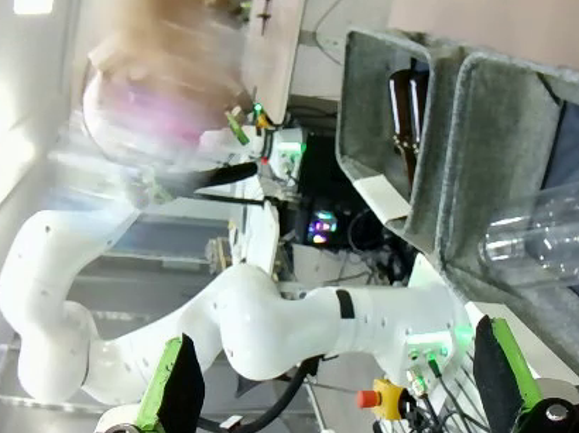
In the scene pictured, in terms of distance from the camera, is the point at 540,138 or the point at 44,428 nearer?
the point at 540,138

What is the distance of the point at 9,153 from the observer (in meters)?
3.722

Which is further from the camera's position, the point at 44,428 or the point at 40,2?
the point at 40,2

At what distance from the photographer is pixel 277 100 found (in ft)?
6.234

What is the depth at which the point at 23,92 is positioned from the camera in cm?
391.6

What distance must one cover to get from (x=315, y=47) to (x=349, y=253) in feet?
4.097

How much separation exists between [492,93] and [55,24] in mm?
5040

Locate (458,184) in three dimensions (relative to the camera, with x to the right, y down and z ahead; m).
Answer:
(0.161, -0.031, 0.475)

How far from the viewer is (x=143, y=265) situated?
4987 mm

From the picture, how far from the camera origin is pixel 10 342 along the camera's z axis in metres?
3.586

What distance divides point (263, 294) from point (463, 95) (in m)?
0.451

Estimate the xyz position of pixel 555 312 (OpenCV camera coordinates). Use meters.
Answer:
(0.243, 0.088, 0.423)

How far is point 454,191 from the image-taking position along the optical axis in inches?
18.79

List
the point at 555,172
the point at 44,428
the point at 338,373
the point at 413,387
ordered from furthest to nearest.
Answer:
the point at 44,428 > the point at 338,373 > the point at 413,387 > the point at 555,172

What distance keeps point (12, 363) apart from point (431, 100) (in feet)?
12.746

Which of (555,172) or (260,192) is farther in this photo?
(260,192)

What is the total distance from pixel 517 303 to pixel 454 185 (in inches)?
5.17

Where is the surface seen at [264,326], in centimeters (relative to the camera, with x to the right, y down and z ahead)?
(-3.8, 16.6, 76.3)

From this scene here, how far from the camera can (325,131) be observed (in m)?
2.069

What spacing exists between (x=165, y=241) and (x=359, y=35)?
4722mm

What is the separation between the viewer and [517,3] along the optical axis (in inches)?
20.43

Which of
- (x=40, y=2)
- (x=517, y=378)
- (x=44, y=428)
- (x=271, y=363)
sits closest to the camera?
(x=517, y=378)

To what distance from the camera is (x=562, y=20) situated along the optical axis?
0.445 metres
